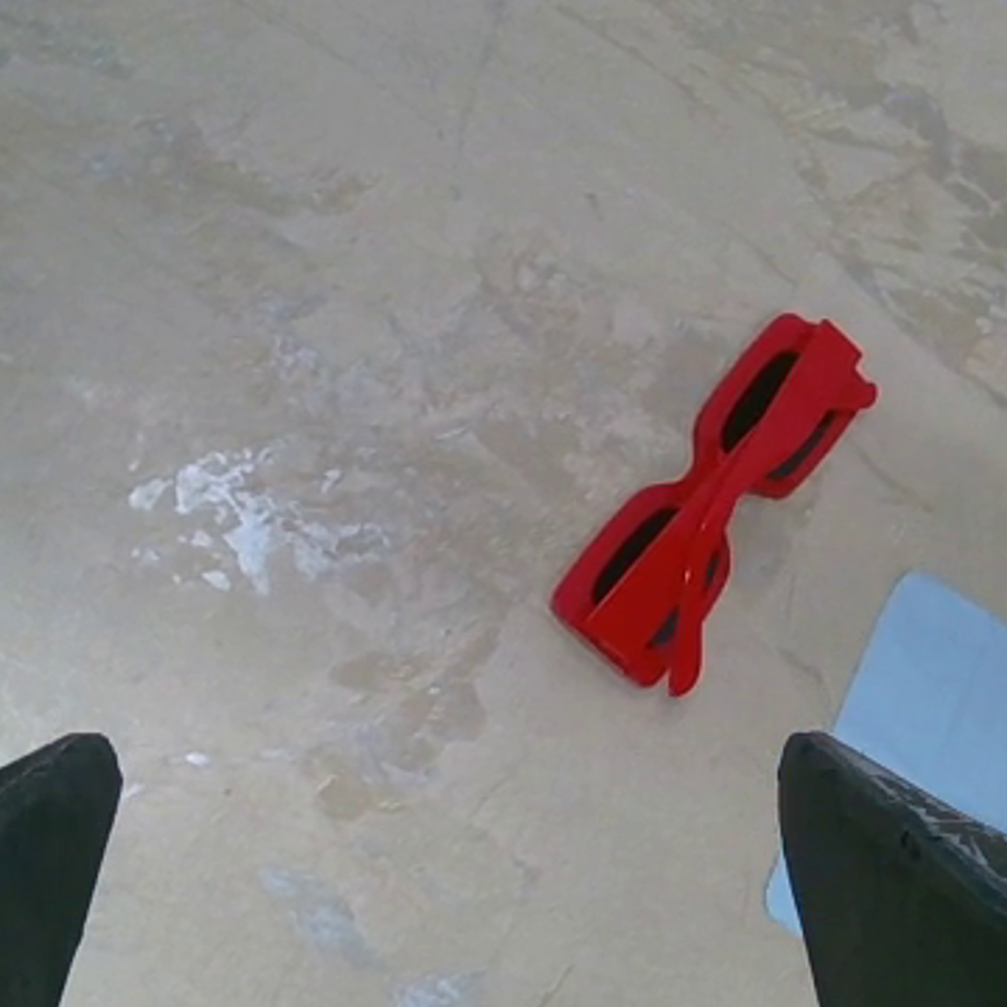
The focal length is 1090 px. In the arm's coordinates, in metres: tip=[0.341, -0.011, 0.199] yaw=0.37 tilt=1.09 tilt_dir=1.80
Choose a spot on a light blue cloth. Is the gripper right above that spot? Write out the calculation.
Light blue cloth: at (958, 703)
Where the gripper would land: (306, 804)
Offset right in the image ~ 0.227 m
Offset up in the image ~ 0.035 m
Image right, in the arm's axes = (cos(yaw), sin(yaw)) = (cos(0.37), sin(0.37)) = (0.932, 0.362)
Image up, in the arm's axes = (-sin(yaw), cos(yaw)) = (-0.362, 0.932)
Move = offset right * image right + offset up * image up = 0.227 * (0.932, 0.362) + 0.035 * (-0.362, 0.932) = (0.199, 0.115) m
Goal = tip + move = (0.341, -0.011) + (0.199, 0.115) = (0.540, 0.104) m
Distance to move = sqrt(0.199**2 + 0.115**2) = 0.230 m
Lined up (within 0.02 m)? 0.230 >= 0.02, so no
